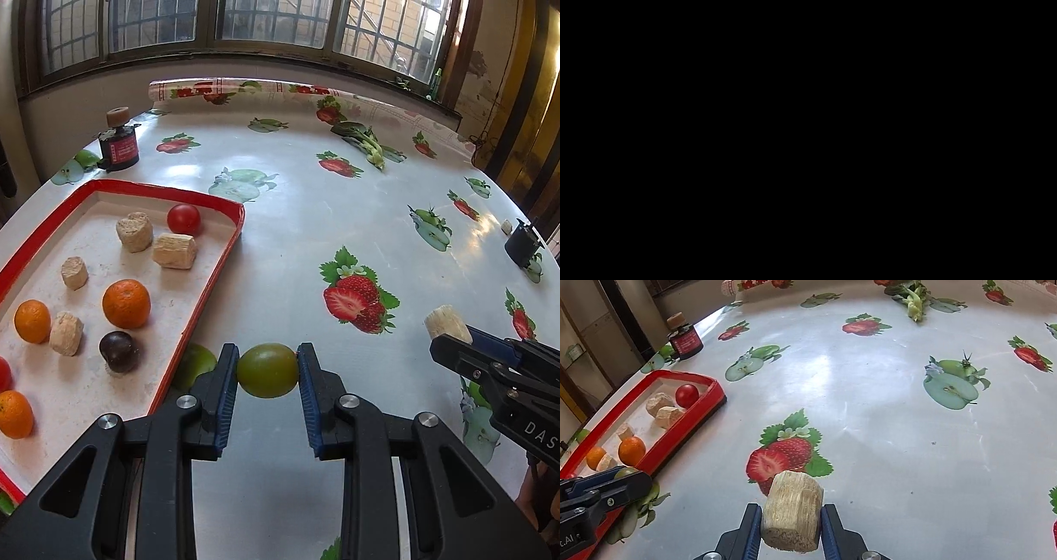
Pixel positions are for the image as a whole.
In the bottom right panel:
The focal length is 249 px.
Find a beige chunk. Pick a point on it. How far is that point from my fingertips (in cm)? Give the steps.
Where the fingertips would meet: at (791, 515), depth: about 12.9 cm
Beige chunk: at (792, 517), depth: about 10.9 cm
Forward = object depth - fingertip depth = 10.9 - 12.9 = -2.0 cm
Right of the fingertips: about 0.0 cm
Down from the fingertips: about -0.5 cm
Distance = sqrt(forward^2 + right^2 + down^2) = sqrt((-2.0)^2 + 0.0^2 + (-0.5)^2) = 2.1 cm
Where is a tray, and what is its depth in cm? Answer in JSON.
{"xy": [686, 420], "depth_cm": 24.9}
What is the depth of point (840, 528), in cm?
9.8
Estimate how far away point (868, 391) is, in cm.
23.5
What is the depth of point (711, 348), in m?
0.442
